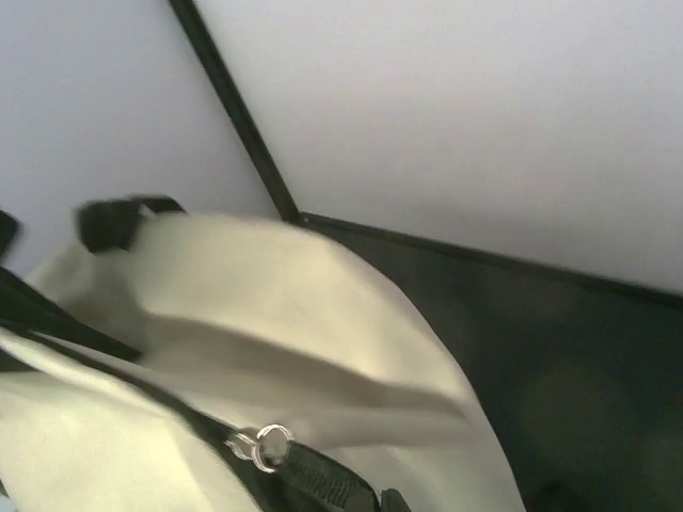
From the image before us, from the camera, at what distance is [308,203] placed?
0.911 meters

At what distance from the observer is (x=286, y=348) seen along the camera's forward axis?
0.176 meters

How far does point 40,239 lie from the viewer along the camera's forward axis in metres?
0.666

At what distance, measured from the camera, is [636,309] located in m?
0.503

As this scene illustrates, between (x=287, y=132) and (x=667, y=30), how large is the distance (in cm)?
56.6

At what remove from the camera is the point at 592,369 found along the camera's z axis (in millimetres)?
468

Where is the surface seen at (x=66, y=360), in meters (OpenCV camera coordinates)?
(-0.092, 0.035, 0.160)

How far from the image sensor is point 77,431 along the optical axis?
16.8cm

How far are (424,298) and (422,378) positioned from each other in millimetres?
482

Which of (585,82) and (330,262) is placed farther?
(585,82)

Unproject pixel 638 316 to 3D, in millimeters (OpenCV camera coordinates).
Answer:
(334, 68, 496)

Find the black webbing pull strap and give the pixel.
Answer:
[334,478]

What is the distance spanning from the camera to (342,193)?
811mm

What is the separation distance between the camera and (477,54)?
0.475 m

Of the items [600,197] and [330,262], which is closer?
[330,262]

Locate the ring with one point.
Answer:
(263, 446)

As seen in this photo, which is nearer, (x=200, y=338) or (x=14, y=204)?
(x=200, y=338)

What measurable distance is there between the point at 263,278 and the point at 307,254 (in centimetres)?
2.1

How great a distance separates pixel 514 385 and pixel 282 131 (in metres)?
0.555
